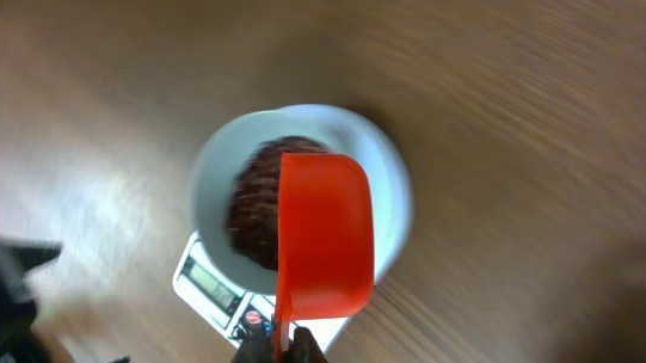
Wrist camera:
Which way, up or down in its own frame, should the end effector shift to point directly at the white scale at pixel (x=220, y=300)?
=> Move down.
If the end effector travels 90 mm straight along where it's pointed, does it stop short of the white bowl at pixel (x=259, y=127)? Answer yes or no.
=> Yes
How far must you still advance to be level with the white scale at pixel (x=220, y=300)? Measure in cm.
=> Approx. 20.9 cm.
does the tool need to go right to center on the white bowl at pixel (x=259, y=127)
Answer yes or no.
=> No
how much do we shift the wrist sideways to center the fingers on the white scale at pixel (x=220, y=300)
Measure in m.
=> About 0.061 m to the left.
